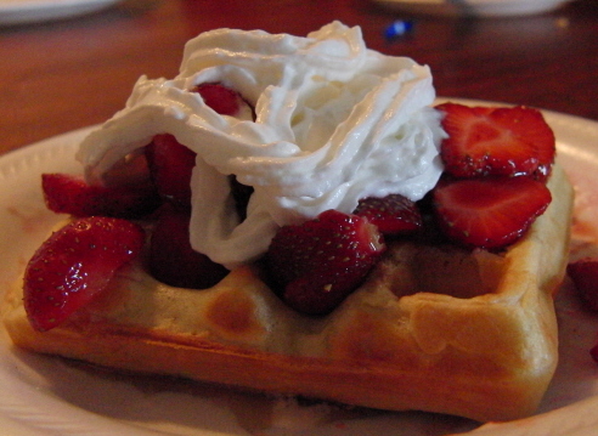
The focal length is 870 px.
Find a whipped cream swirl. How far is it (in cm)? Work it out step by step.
Location: (289, 139)
Opposite edges: (78, 153), (439, 120)
Size in pixels = sqrt((439 - 78)**2 + (153 - 120)**2) = 363 px
Real size ~ 8.8 cm
Distance = focal length * real size / size in pixels = 870 * 8.8 / 363 = 21.1 cm
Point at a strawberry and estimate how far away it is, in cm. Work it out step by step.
Location: (77, 267)
Opposite edges: (27, 312), (129, 221)
Size in pixels = sqrt((129 - 27)**2 + (312 - 221)**2) = 137 px
Real size ~ 3.2 cm
Distance = focal length * real size / size in pixels = 870 * 3.2 / 137 = 20.3 cm
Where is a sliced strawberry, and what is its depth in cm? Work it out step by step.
Location: (322, 260)
Opposite edges: (275, 288), (377, 230)
Size in pixels = sqrt((377 - 275)**2 + (288 - 230)**2) = 117 px
Real size ~ 2.6 cm
Distance = focal length * real size / size in pixels = 870 * 2.6 / 117 = 19.3 cm
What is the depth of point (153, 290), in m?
0.206
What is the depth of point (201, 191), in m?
0.209
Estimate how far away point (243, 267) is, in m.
0.205
